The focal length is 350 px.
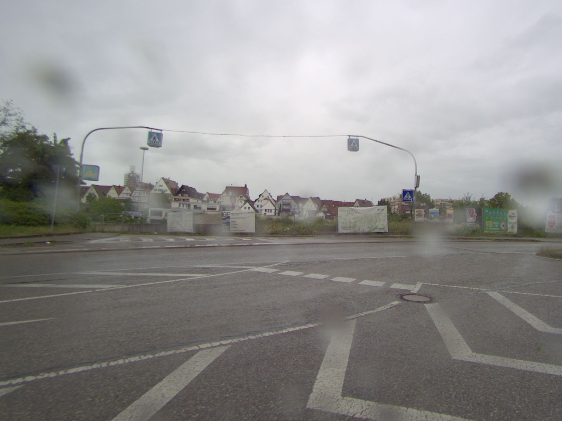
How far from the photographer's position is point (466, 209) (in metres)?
23.3

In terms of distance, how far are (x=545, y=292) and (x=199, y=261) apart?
25.7 ft

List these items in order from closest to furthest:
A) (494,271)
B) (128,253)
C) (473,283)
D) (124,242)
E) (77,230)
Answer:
(473,283) < (494,271) < (128,253) < (124,242) < (77,230)

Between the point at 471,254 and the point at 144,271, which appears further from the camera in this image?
the point at 471,254

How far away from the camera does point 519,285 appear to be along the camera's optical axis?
22.8 feet

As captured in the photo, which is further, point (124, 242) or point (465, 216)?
point (465, 216)

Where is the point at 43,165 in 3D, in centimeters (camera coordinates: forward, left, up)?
(2378, 1579, 286)

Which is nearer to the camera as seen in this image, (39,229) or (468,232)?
(39,229)

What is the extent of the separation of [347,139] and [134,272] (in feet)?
57.8

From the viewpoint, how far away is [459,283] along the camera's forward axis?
7.17 m

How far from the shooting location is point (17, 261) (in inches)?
359

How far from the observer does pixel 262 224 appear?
95.3ft

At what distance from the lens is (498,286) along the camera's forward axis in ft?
22.7

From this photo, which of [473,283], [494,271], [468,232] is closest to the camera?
[473,283]

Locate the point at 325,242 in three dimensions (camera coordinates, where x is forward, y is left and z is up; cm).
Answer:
(1495, -193, -134)

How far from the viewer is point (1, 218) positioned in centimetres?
1603

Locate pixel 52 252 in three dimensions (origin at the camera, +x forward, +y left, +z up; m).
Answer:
(10.76, 6.88, -1.22)

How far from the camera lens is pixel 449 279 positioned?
24.4 ft

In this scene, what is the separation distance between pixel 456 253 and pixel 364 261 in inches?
172

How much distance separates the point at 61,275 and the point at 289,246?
785 centimetres

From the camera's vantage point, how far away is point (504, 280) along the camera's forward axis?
7474 millimetres

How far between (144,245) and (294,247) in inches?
212

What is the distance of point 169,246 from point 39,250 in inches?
152
